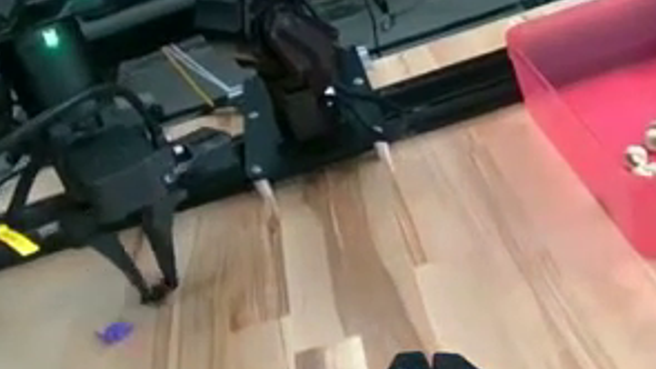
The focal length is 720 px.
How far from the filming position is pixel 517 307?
42.6 cm

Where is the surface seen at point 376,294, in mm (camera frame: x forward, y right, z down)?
(476, 33, 74)

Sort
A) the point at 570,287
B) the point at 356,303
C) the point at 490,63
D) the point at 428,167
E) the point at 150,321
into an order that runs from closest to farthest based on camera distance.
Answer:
1. the point at 570,287
2. the point at 356,303
3. the point at 150,321
4. the point at 428,167
5. the point at 490,63

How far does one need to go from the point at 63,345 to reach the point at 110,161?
0.505ft

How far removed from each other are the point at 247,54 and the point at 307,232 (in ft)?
0.48

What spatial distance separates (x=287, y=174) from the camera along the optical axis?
0.63 metres

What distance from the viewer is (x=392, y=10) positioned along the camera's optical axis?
324.5 cm

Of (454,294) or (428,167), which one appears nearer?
(454,294)

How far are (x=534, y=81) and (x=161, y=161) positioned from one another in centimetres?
27.7

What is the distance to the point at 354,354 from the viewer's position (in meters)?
0.44

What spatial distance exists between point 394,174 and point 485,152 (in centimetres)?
7.6

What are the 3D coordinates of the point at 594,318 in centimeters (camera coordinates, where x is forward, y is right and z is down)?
(39.9, 15.3, 7.7)

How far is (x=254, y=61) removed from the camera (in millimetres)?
588

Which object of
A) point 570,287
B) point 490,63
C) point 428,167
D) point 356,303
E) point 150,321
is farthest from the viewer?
point 490,63

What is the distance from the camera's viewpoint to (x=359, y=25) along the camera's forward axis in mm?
3196

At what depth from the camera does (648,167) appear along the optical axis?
1.578 feet

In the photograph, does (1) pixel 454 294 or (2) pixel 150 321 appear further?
(2) pixel 150 321

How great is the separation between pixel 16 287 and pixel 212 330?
22.4 centimetres

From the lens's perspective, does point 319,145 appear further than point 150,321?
Yes

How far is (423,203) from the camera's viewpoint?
0.55 m

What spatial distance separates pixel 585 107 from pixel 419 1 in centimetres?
274.9

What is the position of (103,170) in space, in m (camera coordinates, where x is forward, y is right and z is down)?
(0.478, -0.144, -0.008)

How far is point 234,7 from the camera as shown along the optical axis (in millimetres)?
555
